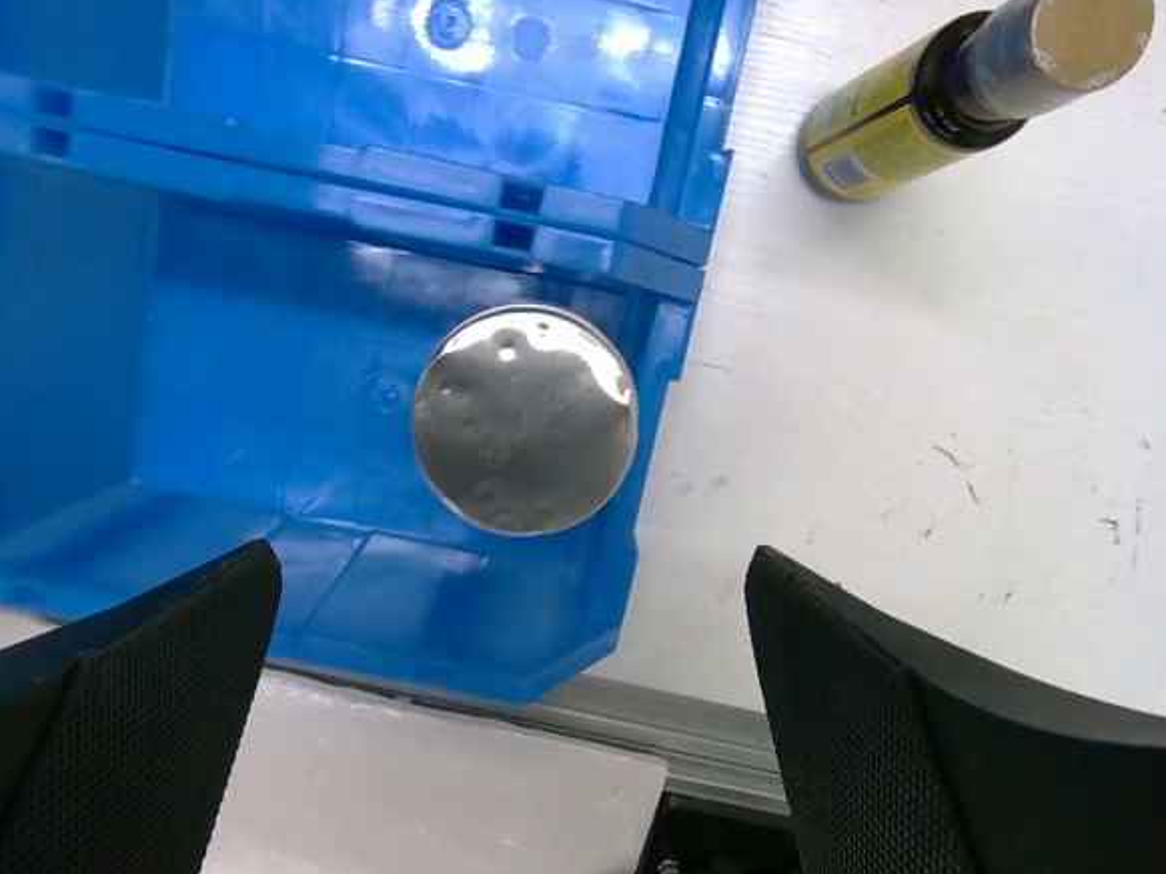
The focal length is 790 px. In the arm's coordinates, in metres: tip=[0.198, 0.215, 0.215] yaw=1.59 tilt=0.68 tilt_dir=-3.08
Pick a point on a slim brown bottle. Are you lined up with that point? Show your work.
Slim brown bottle: pixel (904, 115)
Where the gripper would land, going straight down: (526, 501)
Offset right in the picture ≈ 0.110 m
Offset up in the picture ≈ 0.106 m
Picture right, in the arm's axes = (cos(yaw), sin(yaw)) = (cos(1.59), sin(1.59)) = (-0.019, 1.000)
Picture up, in the arm's axes = (-sin(yaw), cos(yaw)) = (-1.000, -0.019)
Move = offset right * picture right + offset up * picture up = 0.110 * (-0.019, 1.000) + 0.106 * (-1.000, -0.019) = (-0.108, 0.108) m
New position = tip + move = (0.198, 0.215) + (-0.108, 0.108) = (0.090, 0.323) m
Length of the move = sqrt((-0.108)^2 + 0.108^2) = 0.153 m
Lined up (within 0.02 m)? 0.153 >= 0.02, so no
